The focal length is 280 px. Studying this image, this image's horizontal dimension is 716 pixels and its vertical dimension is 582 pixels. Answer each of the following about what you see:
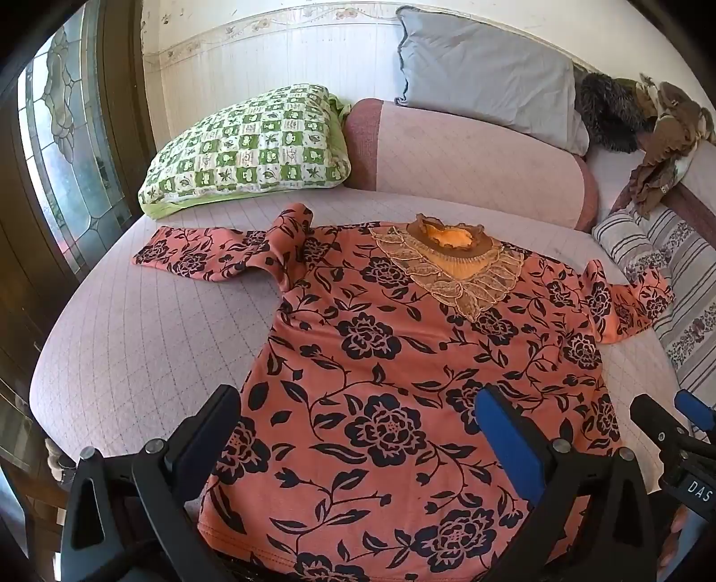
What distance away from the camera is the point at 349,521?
16.7 centimetres

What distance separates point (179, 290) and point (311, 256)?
0.735 feet

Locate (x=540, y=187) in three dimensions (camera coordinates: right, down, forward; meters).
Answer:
(0.556, -0.364, 0.645)

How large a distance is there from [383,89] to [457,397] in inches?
39.07

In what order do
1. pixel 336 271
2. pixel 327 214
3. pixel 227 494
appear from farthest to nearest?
pixel 327 214, pixel 336 271, pixel 227 494

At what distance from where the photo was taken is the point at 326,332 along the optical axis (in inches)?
12.28

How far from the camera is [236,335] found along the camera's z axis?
1.048ft

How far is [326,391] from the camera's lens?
0.25m

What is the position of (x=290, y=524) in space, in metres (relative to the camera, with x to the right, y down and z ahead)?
(-0.054, 0.173, 0.163)

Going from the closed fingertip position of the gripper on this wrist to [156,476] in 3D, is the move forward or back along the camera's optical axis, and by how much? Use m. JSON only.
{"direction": "back", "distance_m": 0.081}

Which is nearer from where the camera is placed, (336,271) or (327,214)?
(336,271)

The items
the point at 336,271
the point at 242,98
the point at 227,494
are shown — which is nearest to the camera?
the point at 227,494

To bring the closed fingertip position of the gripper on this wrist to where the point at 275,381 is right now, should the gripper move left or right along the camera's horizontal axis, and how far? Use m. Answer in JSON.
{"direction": "left", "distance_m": 0.080}

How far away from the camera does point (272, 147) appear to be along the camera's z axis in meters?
0.56

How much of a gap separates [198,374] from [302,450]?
6.37 inches

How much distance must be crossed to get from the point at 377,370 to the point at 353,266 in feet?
0.62

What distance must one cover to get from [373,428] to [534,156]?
2.851 ft

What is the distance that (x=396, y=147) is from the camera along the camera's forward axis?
2.138 feet

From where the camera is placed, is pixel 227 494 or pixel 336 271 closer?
pixel 227 494

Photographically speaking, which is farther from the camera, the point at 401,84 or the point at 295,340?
the point at 401,84

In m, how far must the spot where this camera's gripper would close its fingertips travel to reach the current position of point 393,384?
0.14

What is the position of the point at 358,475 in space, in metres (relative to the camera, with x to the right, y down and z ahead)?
(0.000, 0.138, 0.194)

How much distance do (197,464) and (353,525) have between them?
0.16m

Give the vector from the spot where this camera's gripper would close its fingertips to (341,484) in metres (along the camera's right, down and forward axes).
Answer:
(-0.013, 0.109, 0.058)

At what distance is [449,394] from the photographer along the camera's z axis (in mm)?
250

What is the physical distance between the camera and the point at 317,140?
22.41 inches

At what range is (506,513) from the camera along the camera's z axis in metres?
0.16
